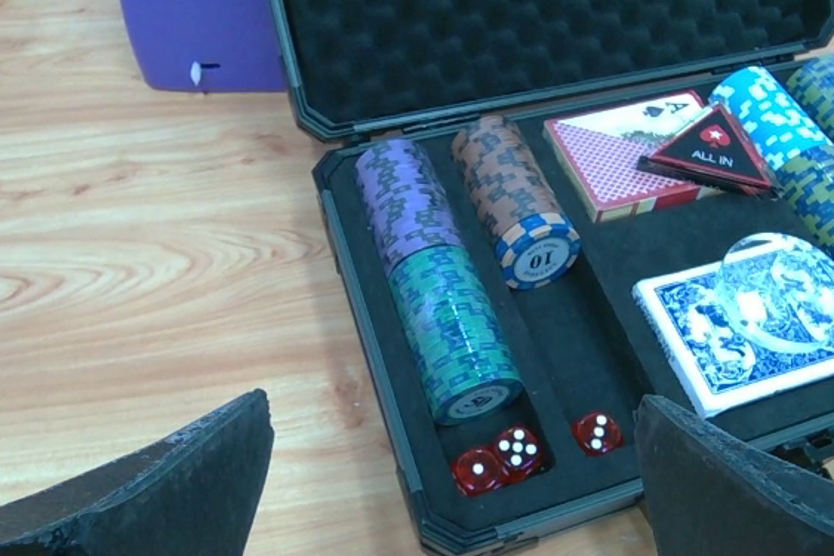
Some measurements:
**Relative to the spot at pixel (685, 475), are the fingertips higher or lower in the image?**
Higher.

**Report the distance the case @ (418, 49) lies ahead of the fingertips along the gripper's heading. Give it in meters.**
Roughly 0.256 m.

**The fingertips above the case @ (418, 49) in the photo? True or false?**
False.

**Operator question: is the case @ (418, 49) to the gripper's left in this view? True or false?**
True.

